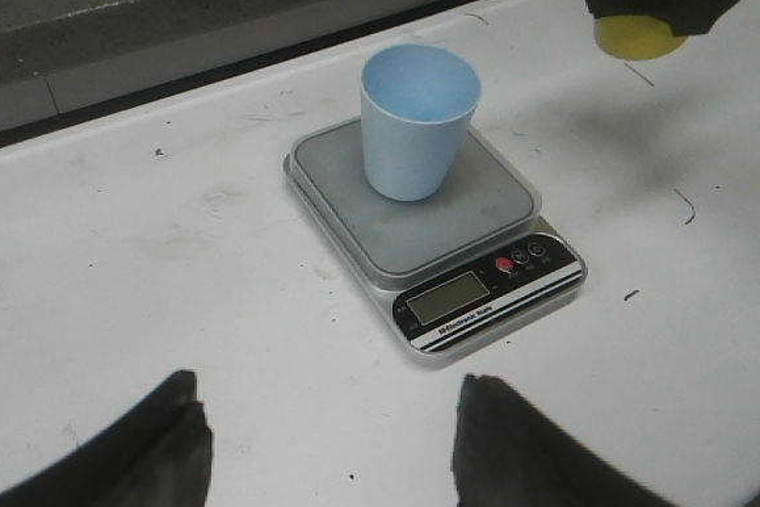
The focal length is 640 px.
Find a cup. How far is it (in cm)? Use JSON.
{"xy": [419, 122], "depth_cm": 37.4}
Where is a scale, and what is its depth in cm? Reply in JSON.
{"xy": [432, 221], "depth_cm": 44.0}
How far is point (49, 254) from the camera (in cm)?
45.3
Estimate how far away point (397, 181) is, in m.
0.429
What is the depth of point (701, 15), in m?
0.355
